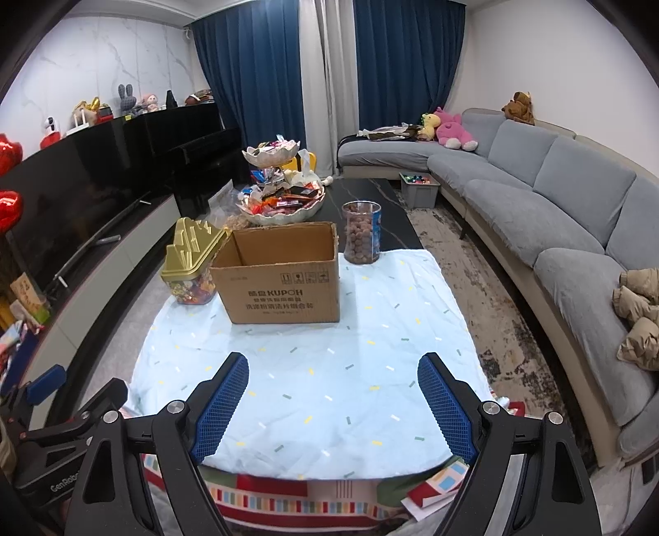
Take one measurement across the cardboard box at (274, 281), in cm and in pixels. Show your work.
True span ≈ 20.6 cm
Edges: (273, 226), (276, 323)
Apparent span = √((276 - 273)² + (323 - 226)²) = 97 px
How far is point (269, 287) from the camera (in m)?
0.444
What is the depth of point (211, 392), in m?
0.083
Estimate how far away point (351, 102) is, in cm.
223.5
